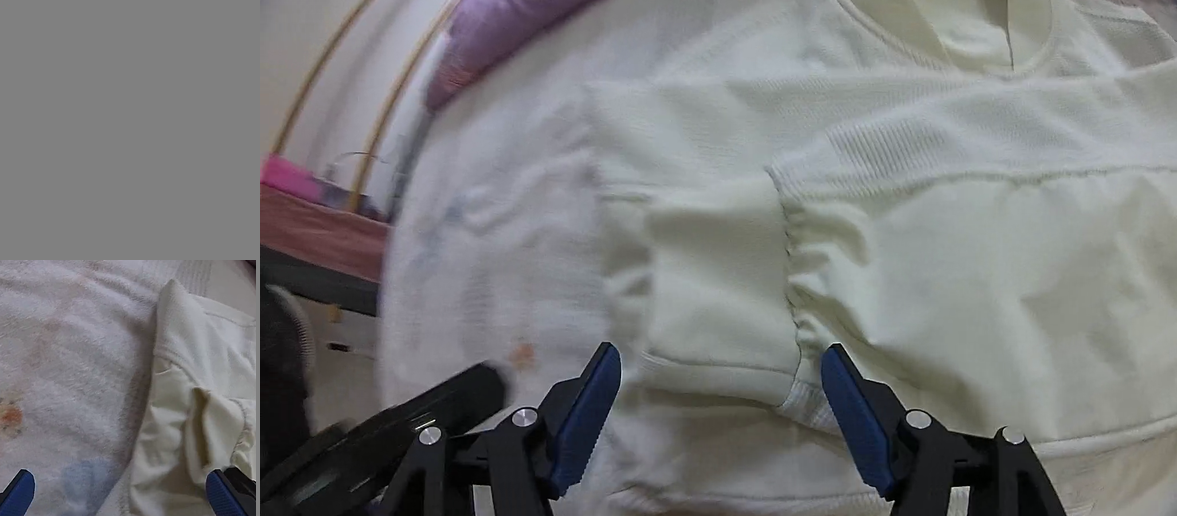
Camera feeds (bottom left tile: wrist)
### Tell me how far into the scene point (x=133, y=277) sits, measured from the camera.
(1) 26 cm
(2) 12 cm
1

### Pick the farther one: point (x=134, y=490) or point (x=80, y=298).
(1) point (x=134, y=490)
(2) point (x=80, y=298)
2

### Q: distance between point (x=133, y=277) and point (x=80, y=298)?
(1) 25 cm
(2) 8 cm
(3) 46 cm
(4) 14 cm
2

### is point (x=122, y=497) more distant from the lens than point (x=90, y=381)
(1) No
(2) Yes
1

